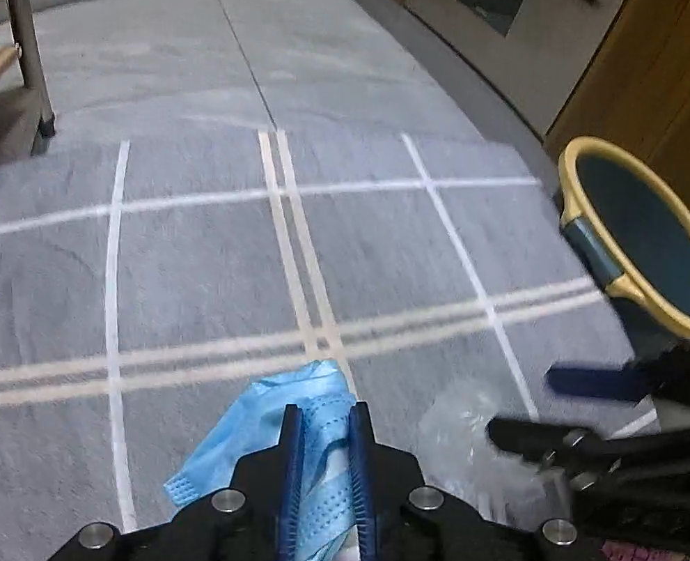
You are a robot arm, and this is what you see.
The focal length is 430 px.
[INFO] the grey checked rug at x=204, y=277 to the bin at x=643, y=235 dist: 54.6 cm
[INFO] lens-to-spot at pixel x=258, y=481 distance: 7.8 cm
[INFO] the grey checked rug at x=204, y=277 or the blue face mask at x=251, y=430 farther away: the grey checked rug
[INFO] dist the blue face mask at x=251, y=430 to the spot at pixel x=65, y=506: 13.4 cm
[INFO] d(the spot at pixel x=258, y=481, the spot at pixel x=25, y=203): 30.1 cm
